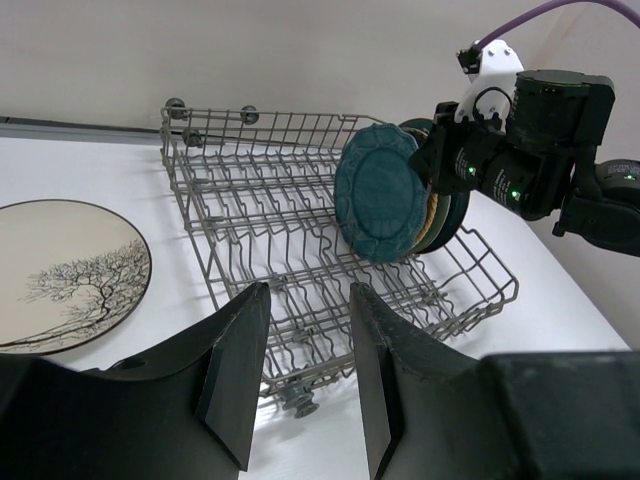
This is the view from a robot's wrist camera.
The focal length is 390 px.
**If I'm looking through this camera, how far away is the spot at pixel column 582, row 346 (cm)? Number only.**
67.4

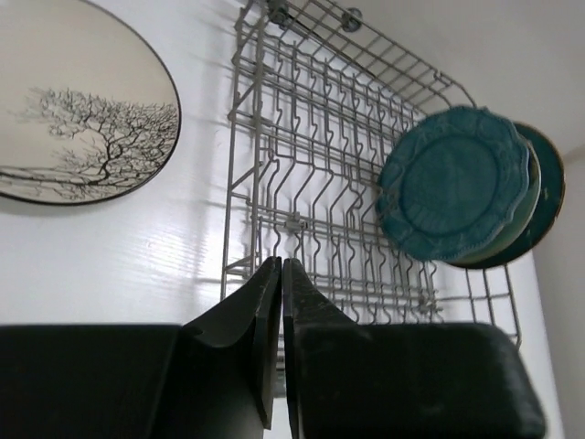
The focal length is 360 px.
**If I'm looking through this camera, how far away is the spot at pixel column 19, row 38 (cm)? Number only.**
31.4

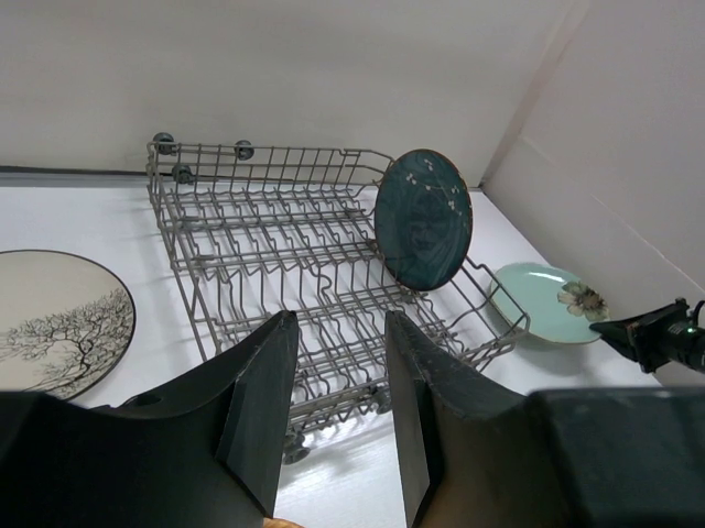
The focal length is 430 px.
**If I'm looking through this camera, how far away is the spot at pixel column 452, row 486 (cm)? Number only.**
6.2

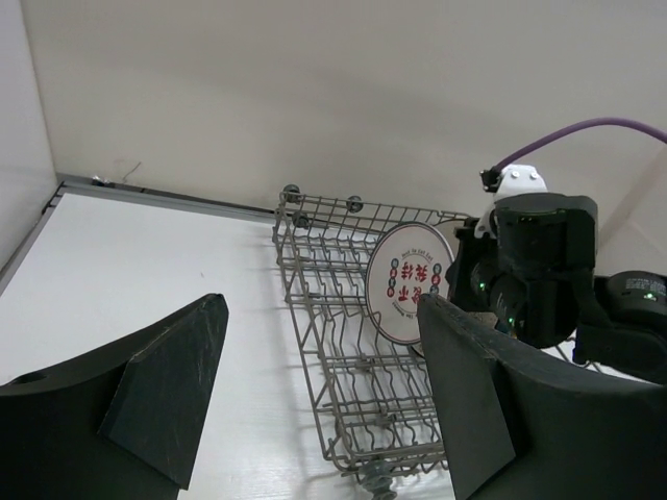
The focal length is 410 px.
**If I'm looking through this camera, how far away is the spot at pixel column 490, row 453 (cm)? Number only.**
8.3

